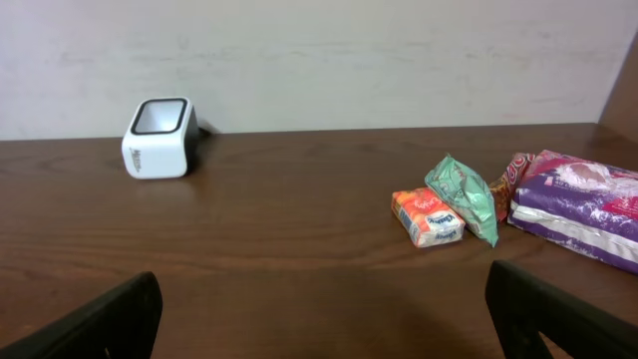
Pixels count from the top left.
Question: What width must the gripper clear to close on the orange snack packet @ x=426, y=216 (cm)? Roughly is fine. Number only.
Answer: 5

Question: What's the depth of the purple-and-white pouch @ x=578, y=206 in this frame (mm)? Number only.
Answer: 316

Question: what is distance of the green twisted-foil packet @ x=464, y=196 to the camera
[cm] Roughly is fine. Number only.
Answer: 35

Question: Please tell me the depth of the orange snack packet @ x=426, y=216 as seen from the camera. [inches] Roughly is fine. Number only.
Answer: 14

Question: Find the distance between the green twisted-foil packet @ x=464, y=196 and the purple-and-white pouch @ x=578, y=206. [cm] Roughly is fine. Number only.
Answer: 10

